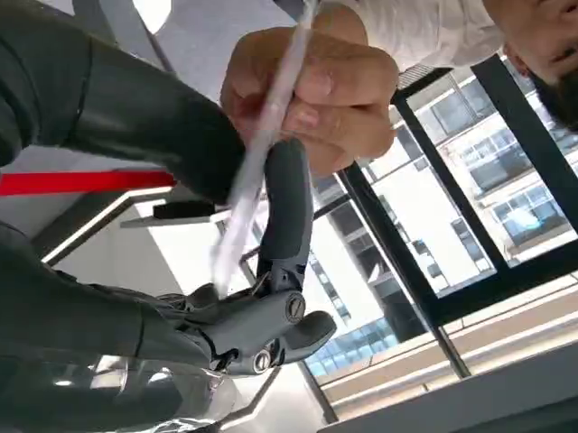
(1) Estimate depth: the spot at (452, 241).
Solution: 3.62 m
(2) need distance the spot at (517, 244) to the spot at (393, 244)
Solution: 1.06 m
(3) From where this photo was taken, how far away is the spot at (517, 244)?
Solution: 3.54 m
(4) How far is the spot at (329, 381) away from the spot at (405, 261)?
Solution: 1.55 m
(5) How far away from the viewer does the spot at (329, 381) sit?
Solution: 4.14 m
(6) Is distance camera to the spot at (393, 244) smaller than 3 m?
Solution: No
